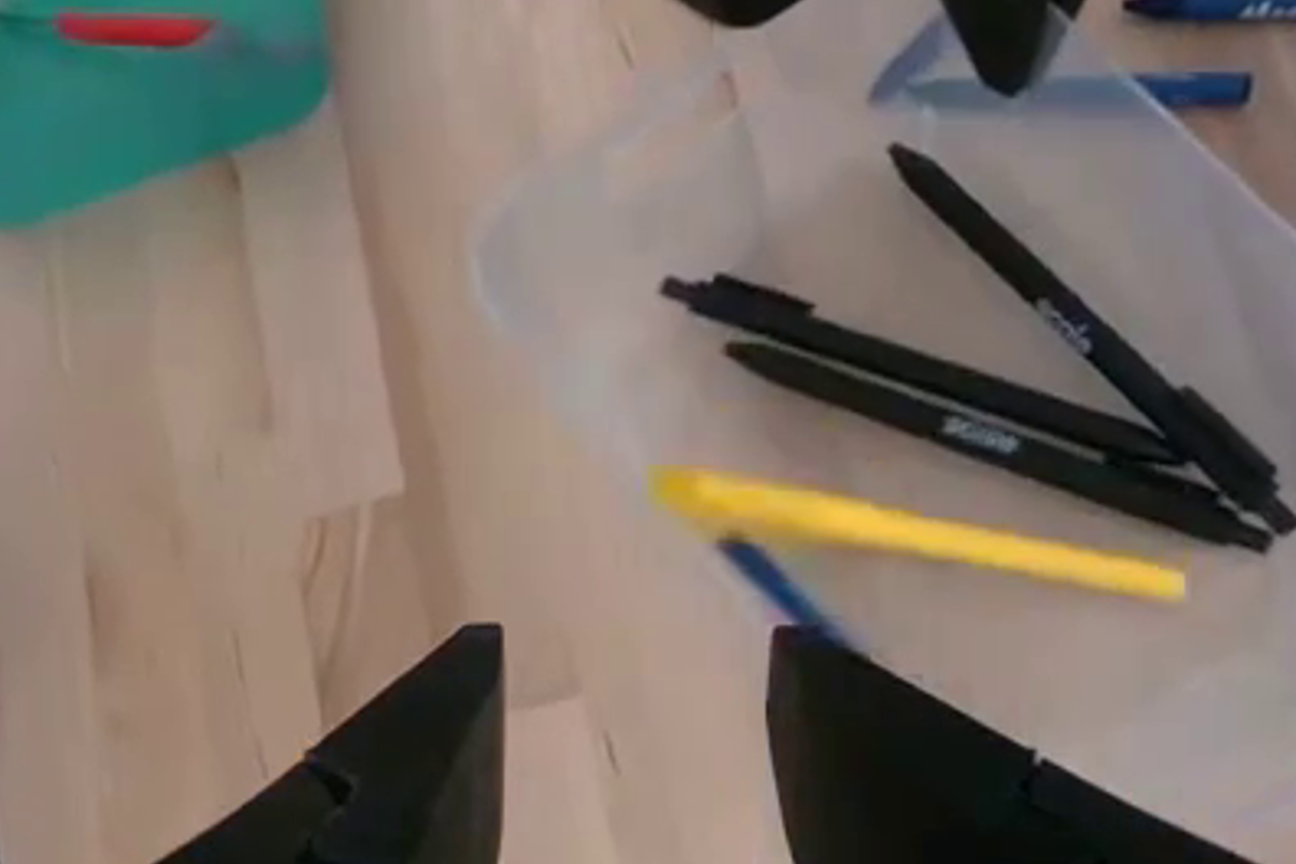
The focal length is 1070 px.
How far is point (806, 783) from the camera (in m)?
0.094
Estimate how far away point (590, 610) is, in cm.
33.0
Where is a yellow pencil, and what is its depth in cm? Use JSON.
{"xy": [757, 508], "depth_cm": 31.7}
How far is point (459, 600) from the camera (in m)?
0.346
